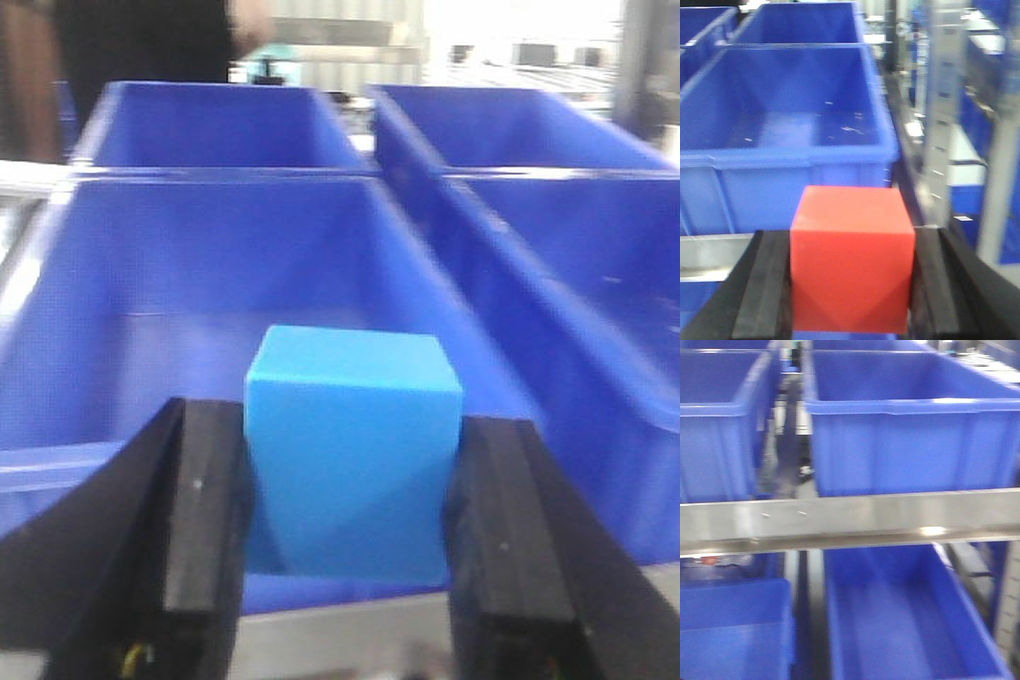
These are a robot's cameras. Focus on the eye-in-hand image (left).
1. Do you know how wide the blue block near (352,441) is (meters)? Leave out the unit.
0.033
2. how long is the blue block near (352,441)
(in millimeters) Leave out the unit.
52
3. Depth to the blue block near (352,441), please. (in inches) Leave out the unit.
4.4
